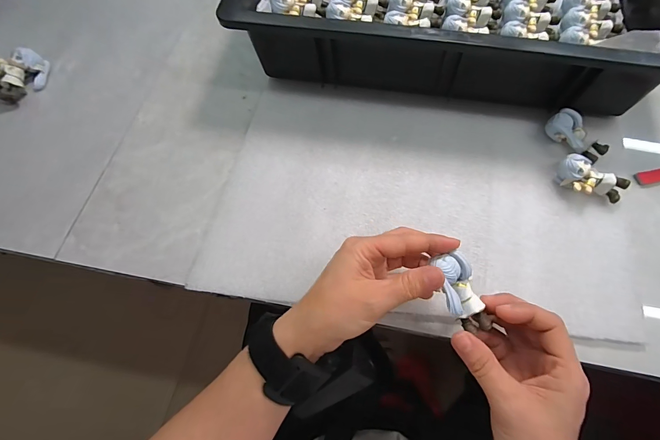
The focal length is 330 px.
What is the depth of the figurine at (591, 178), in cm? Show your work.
Edge pixels: (558, 165), (626, 189)
Actual size ≈ 7.1 cm
Size in the image = √((626 − 558)² + (189 − 165)²) = 72 px
Distance from the camera = focal length × actual size ÷ size in the image = 330 × 7.1 ÷ 72 = 32.5 cm
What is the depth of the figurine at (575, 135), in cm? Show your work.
Edge pixels: (553, 114), (596, 161)
Actual size ≈ 6.7 cm
Size in the image = √((596 − 553)² + (161 − 114)²) = 64 px
Distance from the camera = focal length × actual size ÷ size in the image = 330 × 6.7 ÷ 64 = 34.5 cm
